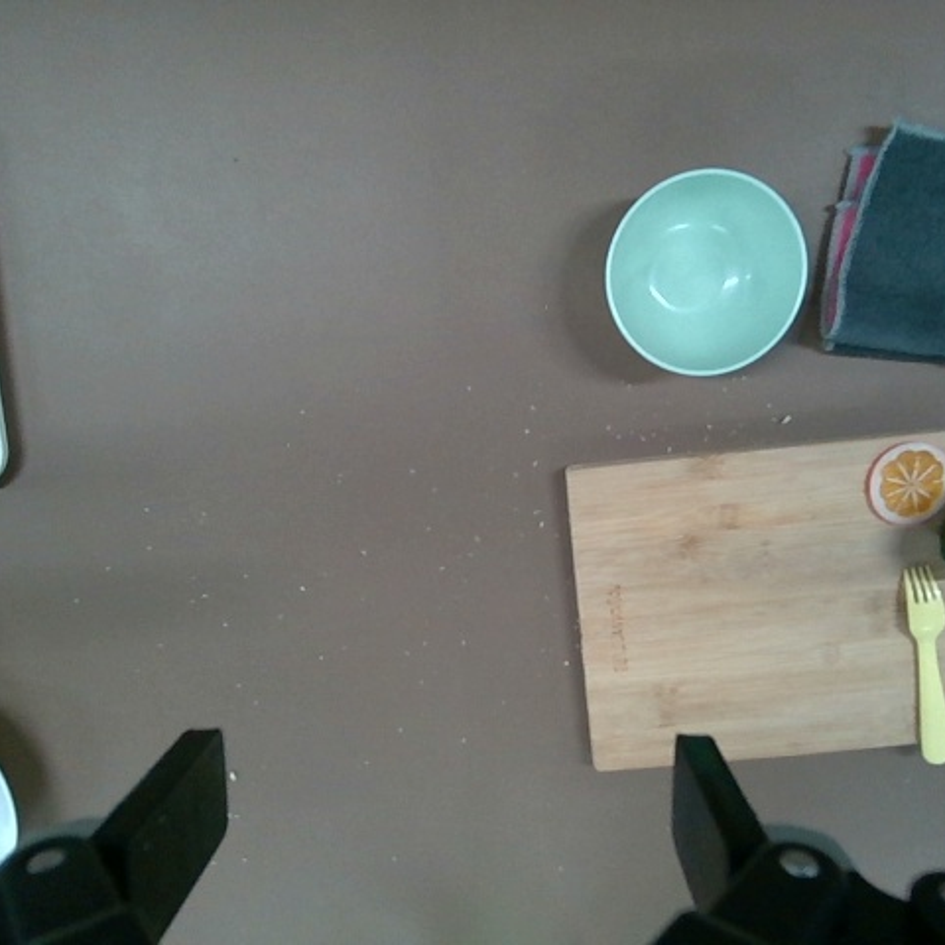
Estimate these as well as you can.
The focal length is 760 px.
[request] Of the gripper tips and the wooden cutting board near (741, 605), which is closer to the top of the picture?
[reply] The wooden cutting board near (741, 605)
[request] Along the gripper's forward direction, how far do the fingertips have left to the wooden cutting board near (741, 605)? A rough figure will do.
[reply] 37 centimeters
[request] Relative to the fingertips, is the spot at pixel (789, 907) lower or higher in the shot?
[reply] Lower
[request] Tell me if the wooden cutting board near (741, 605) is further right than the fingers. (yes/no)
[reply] Yes
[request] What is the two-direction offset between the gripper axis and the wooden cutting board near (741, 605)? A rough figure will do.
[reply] Right by 18 centimeters, down by 8 centimeters
